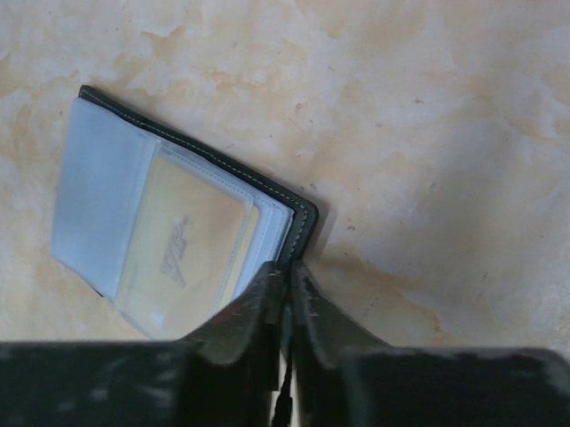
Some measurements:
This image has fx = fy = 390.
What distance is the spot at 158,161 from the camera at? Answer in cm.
18.4 cm
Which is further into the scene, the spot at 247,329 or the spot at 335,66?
the spot at 335,66
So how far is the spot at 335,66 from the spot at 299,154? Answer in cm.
3.6 cm
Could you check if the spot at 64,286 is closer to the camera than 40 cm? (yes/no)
yes
